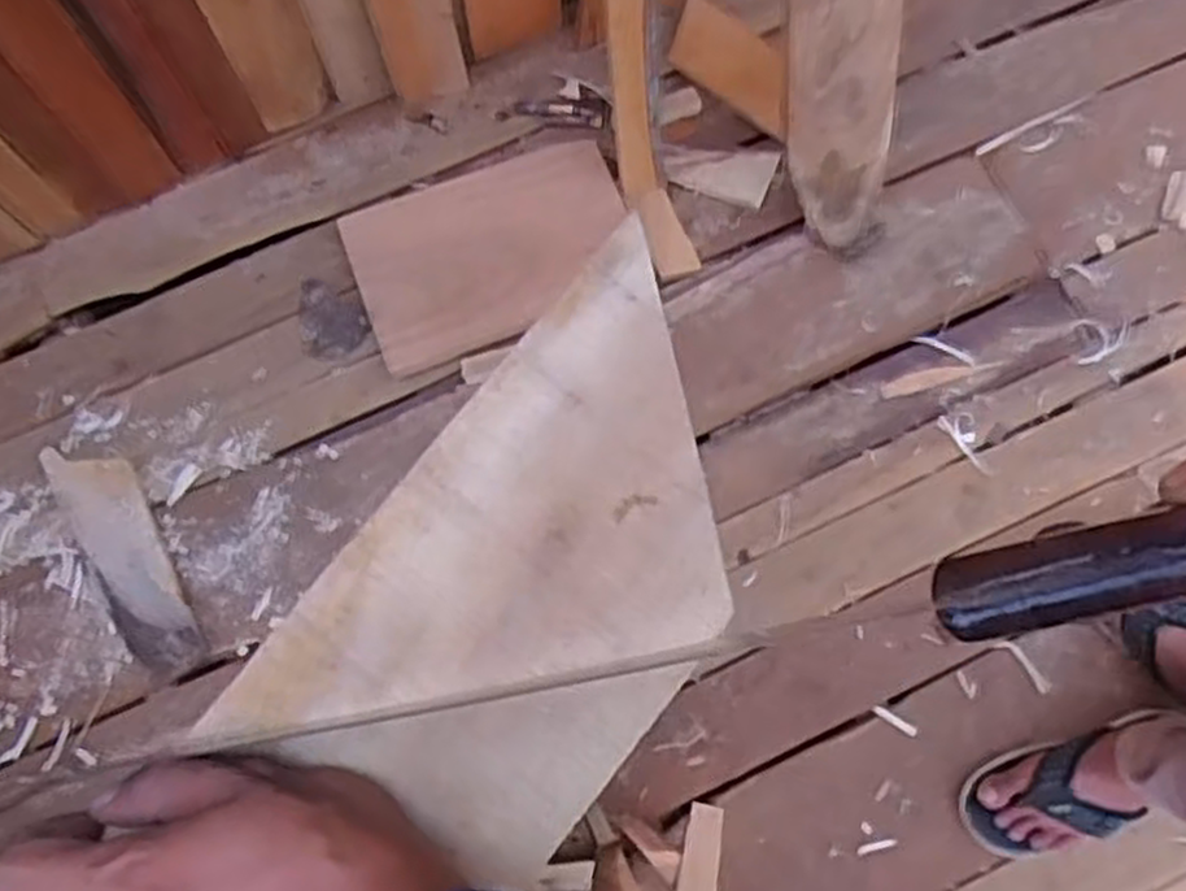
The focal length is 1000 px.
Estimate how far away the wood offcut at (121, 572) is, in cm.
112.6
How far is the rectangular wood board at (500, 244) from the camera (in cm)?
121.1
